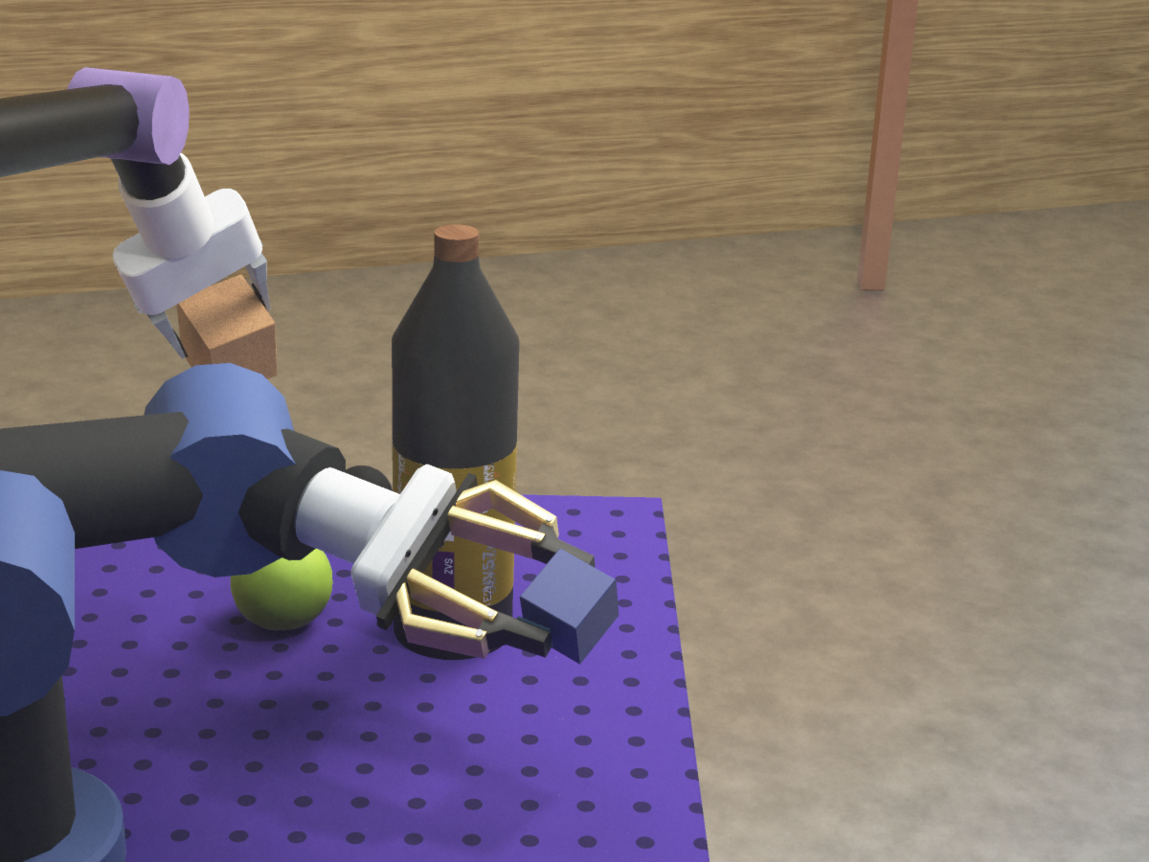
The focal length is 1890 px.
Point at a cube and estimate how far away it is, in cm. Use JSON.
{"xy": [572, 603], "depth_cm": 112.4}
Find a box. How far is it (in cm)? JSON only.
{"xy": [228, 328], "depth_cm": 163.0}
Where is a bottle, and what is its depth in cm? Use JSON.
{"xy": [457, 413], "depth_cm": 127.7}
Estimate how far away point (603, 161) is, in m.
4.228
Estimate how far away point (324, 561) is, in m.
1.378
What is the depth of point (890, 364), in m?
3.770
